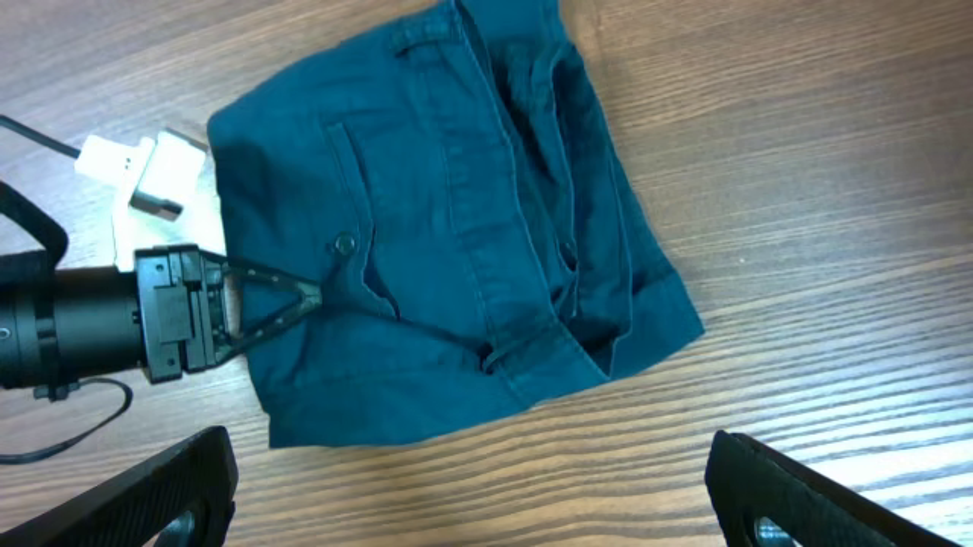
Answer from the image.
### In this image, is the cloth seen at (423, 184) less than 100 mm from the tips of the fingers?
Nope.

